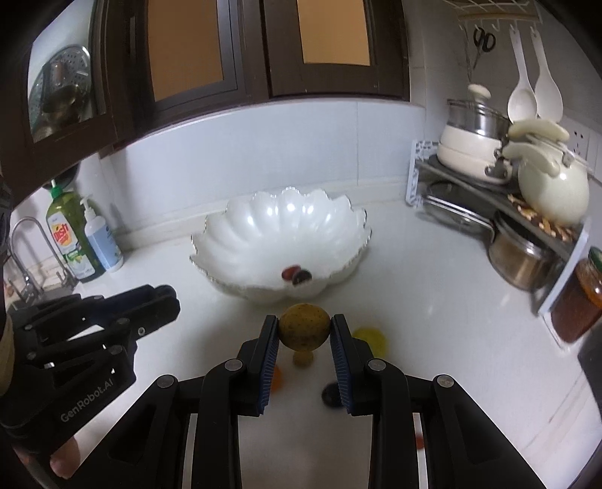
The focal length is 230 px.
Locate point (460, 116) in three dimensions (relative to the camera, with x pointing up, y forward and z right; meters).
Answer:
(0.266, 0.298, 0.292)

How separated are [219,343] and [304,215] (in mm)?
289

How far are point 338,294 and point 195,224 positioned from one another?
365 mm

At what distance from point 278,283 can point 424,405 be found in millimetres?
291

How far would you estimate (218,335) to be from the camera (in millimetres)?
283

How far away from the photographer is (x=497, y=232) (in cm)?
31.2

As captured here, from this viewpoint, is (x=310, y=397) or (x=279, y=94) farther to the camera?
(x=279, y=94)

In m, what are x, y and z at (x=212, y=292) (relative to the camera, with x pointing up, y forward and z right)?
(-0.054, 0.348, -0.147)

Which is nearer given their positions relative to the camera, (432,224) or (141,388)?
(141,388)

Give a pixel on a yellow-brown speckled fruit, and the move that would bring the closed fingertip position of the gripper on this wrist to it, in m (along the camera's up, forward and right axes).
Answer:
(304, 326), offset (0.003, -0.019, -0.001)

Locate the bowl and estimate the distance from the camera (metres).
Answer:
[248, 233], 0.444 metres

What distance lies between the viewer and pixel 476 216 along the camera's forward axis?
13.71 inches

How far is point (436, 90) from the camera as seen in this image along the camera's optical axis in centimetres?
38.9

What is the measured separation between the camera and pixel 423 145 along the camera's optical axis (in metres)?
0.415

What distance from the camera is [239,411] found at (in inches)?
2.55

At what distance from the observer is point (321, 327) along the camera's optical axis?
0.111 m

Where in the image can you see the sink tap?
(29,283)

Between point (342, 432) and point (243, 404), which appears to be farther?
point (342, 432)

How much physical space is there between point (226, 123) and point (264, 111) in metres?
0.079

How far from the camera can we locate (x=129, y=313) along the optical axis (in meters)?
0.102
